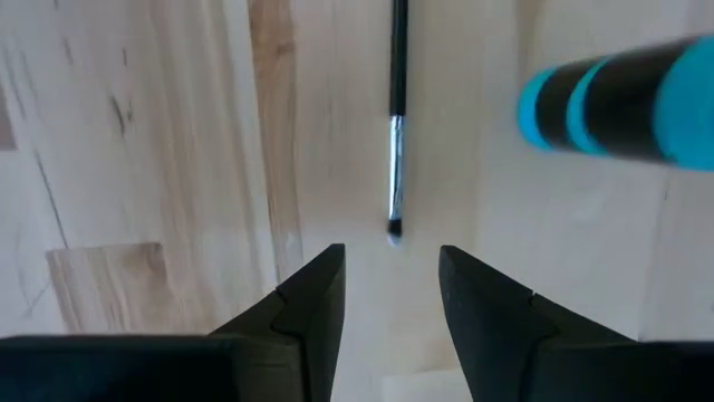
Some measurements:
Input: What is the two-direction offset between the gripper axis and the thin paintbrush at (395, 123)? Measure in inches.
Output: Right by 0.2in / up by 1.4in
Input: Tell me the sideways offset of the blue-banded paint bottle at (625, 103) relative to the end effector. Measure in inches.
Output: Right by 2.4in
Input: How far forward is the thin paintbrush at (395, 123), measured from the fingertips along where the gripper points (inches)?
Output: 1.9in
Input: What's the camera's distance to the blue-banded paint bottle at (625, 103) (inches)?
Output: 3.8in
